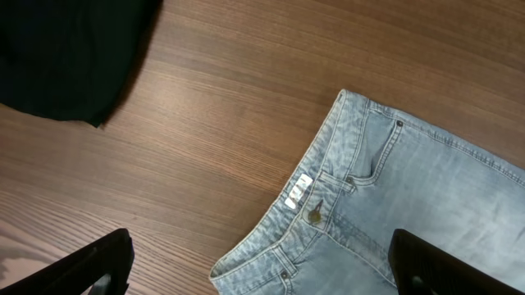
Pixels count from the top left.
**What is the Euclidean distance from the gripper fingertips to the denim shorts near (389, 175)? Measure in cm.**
roughly 34 cm

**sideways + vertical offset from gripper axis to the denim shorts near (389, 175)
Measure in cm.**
right by 18 cm; down by 13 cm

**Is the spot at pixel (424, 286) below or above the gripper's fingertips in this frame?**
below

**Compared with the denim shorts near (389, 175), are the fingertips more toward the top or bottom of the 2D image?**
bottom

